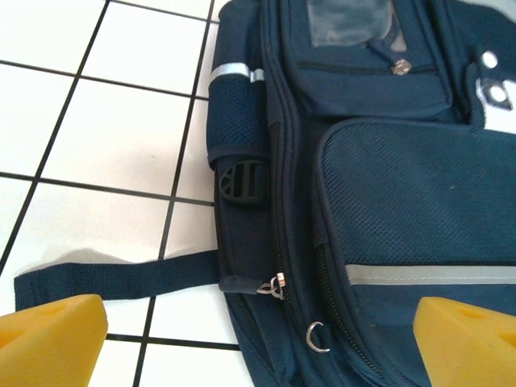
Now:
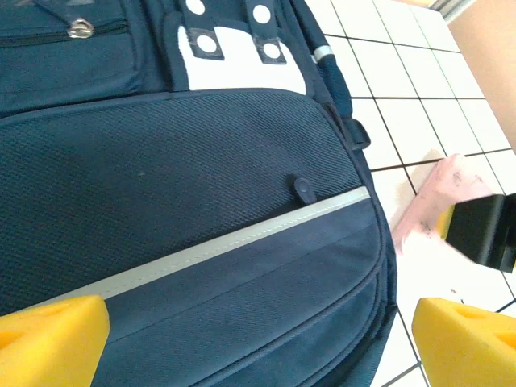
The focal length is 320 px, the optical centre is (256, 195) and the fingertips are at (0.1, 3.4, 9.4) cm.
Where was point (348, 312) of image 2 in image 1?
out of view
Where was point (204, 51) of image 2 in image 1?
[495, 99]
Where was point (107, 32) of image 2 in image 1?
[419, 73]
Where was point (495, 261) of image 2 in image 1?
out of view
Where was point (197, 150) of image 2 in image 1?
[492, 180]
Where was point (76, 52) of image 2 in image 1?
[398, 84]
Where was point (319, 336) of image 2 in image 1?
out of view
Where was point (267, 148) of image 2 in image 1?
out of view
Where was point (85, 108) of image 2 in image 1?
[410, 124]
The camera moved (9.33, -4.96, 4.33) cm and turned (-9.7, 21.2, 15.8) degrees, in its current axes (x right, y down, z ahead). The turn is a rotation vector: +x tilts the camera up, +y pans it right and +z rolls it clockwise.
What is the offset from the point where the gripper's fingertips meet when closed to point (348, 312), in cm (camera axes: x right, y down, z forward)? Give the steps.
Match in image 1: out of view, so can't triangulate
Depth by eye: about 20.4 cm
Right of the camera = (x - centre x) * depth / focal length = (348 - 256) * 20.4 / 320 = 5.9 cm
Down from the camera = (y - centre y) * depth / focal length = (312 - 195) * 20.4 / 320 = 7.5 cm
Offset = (right, down, depth) - fingertips = (5.9, 7.5, 20.4) - (0.1, 3.4, 9.4) = (5.8, 4.1, 11.0) cm
Is that point where the fingertips would close? no
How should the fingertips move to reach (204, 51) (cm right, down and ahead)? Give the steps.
Match in image 1: (495, 99)
Lens distortion: small
Without the rotation = (495, 99) rotated by (9.7, -21.2, -15.8) degrees = (320, 16)
Parallax in x = 320 - 204 = 116 px
Pixels from centre = 320 - 256 = 64 px
Depth = (focal length * move right - pixels from centre * move ahead) / parallax = (320 * 9.33 - 64 * 4.33) / 116 = (2985.6 - 277.12) / 116 = 2708.48 / 116 = 23.3 cm
Right of the camera = (x - centre x) * depth / focal length = (204 - 256) * 23.3 / 320 = -3.8 cm
Down from the camera = (y - centre y) * depth / focal length = (51 - 195) * 23.3 / 320 = -10.5 cm
Offset = (right, down, depth) - fingertips = (-3.8, -10.5, 23.3) - (0.1, 3.4, 9.4) = (-3.9, -13.9, 13.9) cm
Is that point where the fingertips would close? no
